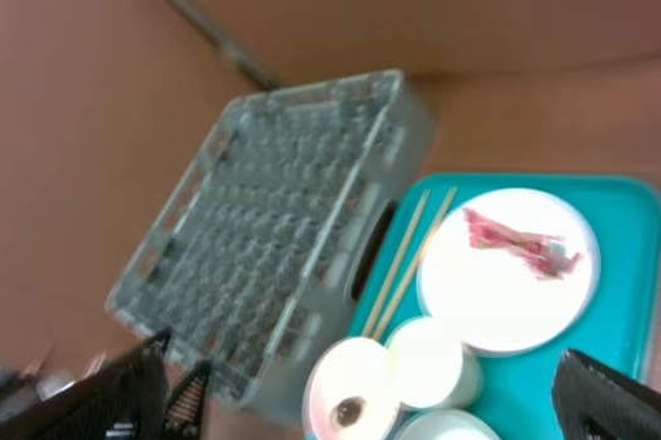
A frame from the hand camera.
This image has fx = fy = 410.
Suppose a half-photo thumbnail must include the cup. Which half, right or left, should it show?
a: left
b: right
Answer:
b
If a conveyor moved the cup sideways until it reached the gripper, would it carry the cup left or right in the camera image?
a: left
b: right
Answer:
a
Say the white plate near (509, 310) is blown leftward. Does it drift toward the middle or the edge of the image?
a: the edge
b: the middle
Answer:
b
